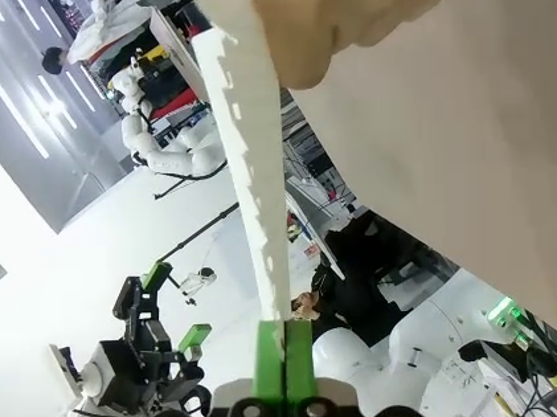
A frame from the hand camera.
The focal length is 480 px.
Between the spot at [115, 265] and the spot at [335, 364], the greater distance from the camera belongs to the spot at [115, 265].
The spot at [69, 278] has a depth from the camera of 383 cm.
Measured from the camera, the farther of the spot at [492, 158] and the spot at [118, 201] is the spot at [118, 201].
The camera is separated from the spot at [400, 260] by 345 cm.
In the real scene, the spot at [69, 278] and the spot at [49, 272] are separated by 19 cm, point to point.
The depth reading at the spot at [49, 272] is 379 cm.
